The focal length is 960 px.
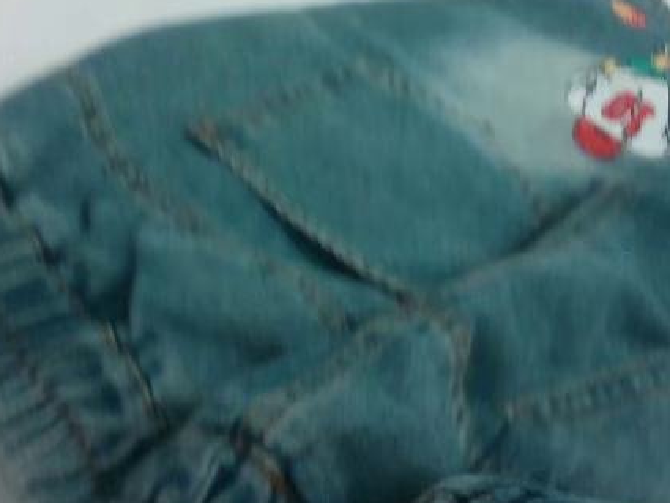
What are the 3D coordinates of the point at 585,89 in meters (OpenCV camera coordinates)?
(0.124, -0.081, 0.488)

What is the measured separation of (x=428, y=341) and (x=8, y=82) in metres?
0.173

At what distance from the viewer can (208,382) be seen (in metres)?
0.273

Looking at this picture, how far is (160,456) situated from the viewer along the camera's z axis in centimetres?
24.6

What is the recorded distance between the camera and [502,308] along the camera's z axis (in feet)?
1.072

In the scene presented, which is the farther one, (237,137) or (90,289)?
(237,137)

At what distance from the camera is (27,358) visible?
0.838 ft

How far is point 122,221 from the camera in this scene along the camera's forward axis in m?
0.301

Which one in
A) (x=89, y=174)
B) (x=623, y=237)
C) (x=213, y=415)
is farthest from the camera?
(x=623, y=237)

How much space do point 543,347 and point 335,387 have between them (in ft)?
0.286

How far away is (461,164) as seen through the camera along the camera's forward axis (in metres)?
0.396

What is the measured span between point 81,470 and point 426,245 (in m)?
0.161

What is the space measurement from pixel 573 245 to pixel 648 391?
59mm

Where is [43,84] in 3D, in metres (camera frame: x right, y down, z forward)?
(-0.098, -0.056, 0.315)

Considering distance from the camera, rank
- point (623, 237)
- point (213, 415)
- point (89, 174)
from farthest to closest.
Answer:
point (623, 237), point (89, 174), point (213, 415)

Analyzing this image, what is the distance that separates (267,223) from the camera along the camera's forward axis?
1.087ft

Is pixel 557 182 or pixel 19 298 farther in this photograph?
pixel 557 182

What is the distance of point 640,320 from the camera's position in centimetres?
35.5

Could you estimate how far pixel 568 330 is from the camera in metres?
0.335

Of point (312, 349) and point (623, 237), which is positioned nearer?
point (312, 349)

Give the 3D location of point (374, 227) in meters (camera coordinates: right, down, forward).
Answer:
(0.014, -0.009, 0.350)

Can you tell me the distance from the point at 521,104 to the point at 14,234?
0.261 m

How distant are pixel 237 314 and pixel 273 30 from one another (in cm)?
15.9
